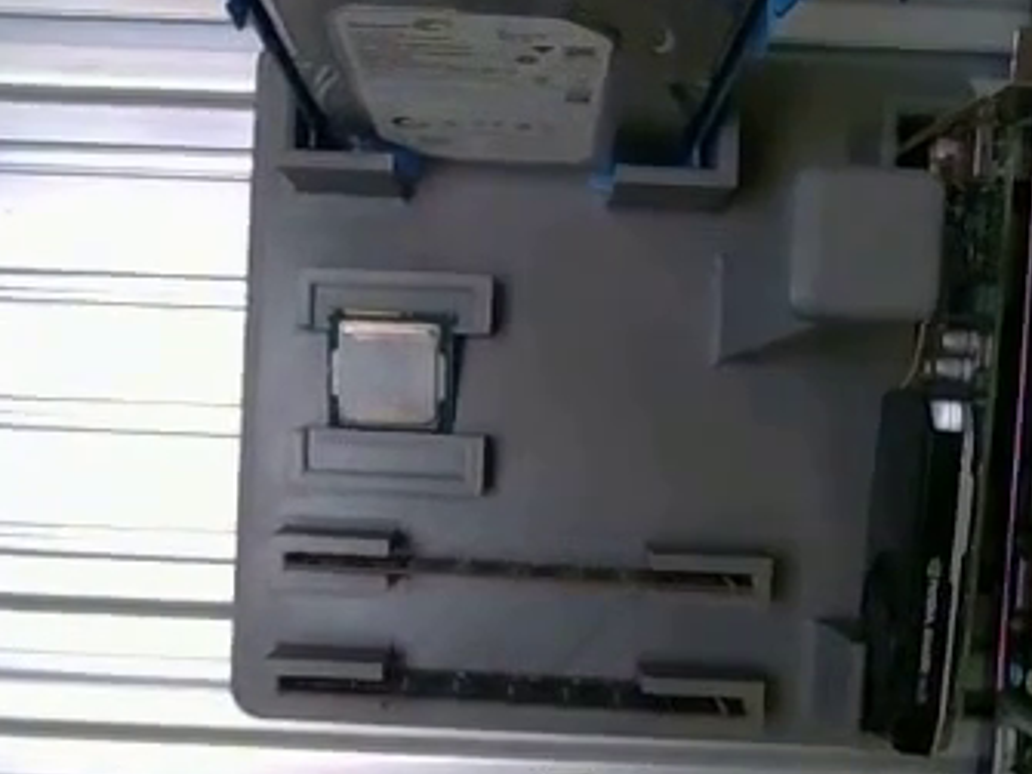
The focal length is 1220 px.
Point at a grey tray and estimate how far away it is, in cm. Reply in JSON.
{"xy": [568, 427], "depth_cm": 36.8}
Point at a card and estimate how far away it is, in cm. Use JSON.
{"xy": [922, 581], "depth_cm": 30.0}
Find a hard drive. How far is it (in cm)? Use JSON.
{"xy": [491, 41], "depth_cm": 25.9}
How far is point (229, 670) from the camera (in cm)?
38.0
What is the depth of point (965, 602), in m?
0.30
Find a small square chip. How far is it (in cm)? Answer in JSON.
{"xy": [386, 377], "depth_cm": 36.0}
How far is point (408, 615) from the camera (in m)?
0.37
